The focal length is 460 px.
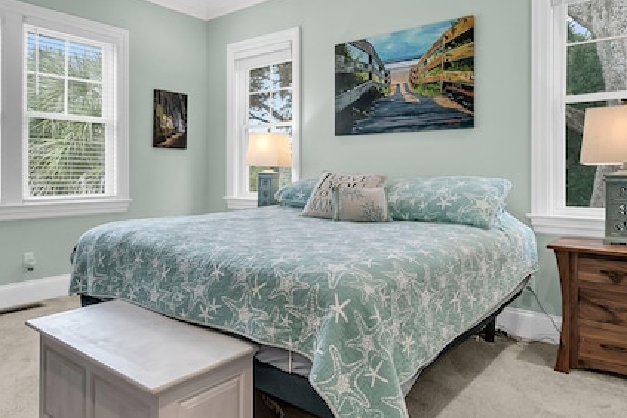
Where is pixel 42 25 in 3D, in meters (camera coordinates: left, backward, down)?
(2.19, -3.57, -1.48)

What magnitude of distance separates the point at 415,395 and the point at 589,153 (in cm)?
150

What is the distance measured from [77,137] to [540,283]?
3759 mm

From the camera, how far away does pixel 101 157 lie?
13.5 ft

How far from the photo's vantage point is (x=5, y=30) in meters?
3.35

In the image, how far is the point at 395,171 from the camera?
3.60 m

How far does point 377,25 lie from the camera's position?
11.9 ft

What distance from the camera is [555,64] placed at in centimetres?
293

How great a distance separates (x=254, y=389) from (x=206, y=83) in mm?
3891

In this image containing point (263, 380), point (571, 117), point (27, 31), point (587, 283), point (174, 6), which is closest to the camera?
point (263, 380)

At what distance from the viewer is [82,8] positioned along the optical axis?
150 inches

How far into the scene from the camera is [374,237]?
2196 millimetres

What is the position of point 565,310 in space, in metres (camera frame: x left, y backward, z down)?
(-1.31, -2.52, 0.52)

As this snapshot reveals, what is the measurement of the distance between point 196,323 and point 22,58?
2980 millimetres

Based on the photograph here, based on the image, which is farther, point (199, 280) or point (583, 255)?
point (583, 255)

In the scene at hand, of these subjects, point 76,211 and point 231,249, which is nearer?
point 231,249

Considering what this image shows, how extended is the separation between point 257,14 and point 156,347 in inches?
146

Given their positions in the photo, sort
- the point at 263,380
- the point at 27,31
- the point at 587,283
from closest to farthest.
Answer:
the point at 263,380
the point at 587,283
the point at 27,31

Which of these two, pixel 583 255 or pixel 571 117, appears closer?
pixel 583 255

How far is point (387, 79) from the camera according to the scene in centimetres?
357

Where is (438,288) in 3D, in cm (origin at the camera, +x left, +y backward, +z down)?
(-47, -183, 30)

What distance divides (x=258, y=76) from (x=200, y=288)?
3.28m

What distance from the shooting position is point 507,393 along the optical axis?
7.51ft
